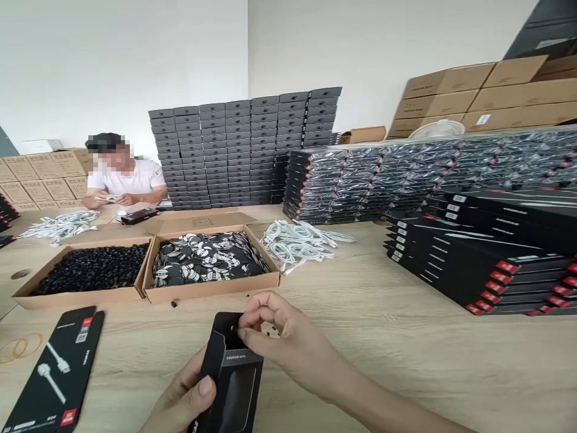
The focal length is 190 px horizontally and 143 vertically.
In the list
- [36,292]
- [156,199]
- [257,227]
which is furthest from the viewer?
[156,199]

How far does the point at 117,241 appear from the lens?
49.0cm

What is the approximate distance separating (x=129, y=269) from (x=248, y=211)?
590mm

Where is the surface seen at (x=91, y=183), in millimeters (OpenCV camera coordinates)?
(-1155, -275, 824)

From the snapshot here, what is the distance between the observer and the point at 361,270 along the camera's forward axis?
2.038ft

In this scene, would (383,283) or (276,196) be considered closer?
(383,283)

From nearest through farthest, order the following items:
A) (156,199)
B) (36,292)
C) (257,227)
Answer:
(36,292) < (257,227) < (156,199)

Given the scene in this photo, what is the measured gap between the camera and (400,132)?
2872 mm

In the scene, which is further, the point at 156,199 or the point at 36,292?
the point at 156,199

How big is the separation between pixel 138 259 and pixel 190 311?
0.850 ft

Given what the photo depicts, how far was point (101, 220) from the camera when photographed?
694 millimetres

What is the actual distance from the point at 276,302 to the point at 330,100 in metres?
0.87

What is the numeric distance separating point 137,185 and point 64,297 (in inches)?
39.34

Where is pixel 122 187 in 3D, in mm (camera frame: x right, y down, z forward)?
(-1013, -255, 943)

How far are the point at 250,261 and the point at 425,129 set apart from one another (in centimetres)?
262.9

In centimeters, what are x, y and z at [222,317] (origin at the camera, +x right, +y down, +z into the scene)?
(-7.2, 15.9, 22.3)

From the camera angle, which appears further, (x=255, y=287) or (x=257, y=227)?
(x=257, y=227)

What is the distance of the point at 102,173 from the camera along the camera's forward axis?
0.81 metres

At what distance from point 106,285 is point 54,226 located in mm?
634

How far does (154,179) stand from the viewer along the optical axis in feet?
3.28

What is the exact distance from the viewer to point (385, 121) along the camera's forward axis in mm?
3789

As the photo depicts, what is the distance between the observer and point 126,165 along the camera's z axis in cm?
83.1

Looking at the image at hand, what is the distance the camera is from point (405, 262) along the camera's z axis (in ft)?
2.12
